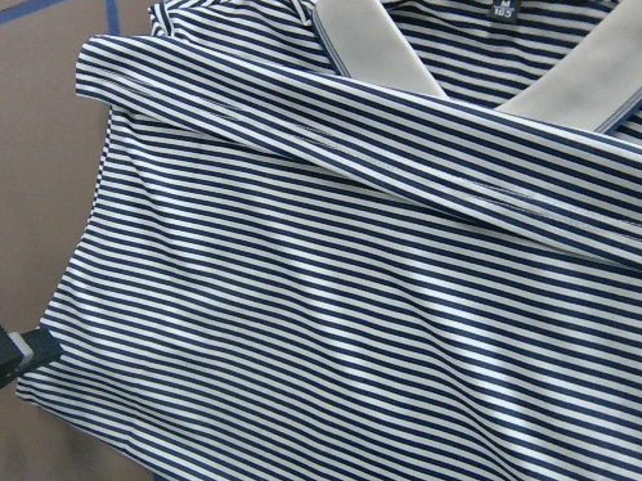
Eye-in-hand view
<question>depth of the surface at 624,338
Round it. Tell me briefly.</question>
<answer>The surface at 624,338 sits 28 cm from the camera.</answer>
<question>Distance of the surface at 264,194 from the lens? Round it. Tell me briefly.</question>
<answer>The camera sees the surface at 264,194 at a depth of 35 cm.</answer>
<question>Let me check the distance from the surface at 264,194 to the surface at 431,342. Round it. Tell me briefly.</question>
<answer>The 3D distance between the surface at 264,194 and the surface at 431,342 comes to 13 cm.</answer>
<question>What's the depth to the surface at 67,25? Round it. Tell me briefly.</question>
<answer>Along the camera's viewing axis, the surface at 67,25 is 42 cm out.</answer>
